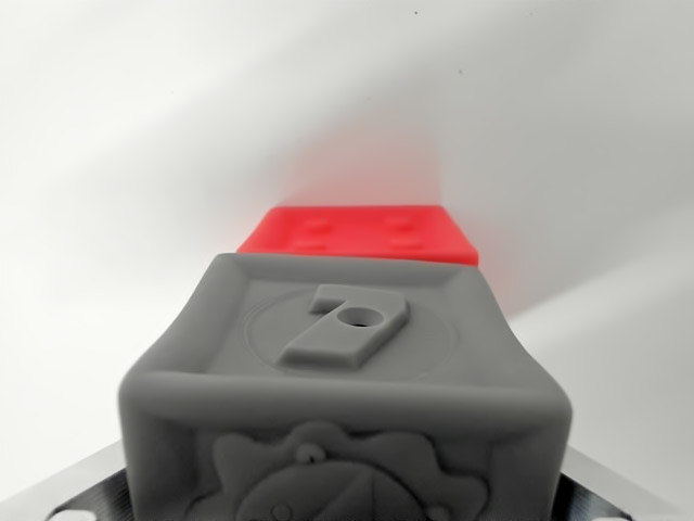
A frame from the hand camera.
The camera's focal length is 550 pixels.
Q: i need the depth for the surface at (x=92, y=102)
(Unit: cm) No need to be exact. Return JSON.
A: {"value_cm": 16}
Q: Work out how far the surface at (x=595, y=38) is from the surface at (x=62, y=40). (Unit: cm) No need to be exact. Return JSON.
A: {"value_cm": 15}
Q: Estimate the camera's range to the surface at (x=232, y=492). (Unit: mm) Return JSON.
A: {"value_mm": 78}
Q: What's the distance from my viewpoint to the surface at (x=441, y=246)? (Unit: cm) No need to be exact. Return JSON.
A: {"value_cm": 13}
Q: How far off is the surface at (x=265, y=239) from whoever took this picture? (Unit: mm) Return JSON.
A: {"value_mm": 135}
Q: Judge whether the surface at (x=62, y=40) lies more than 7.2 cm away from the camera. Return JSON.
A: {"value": true}
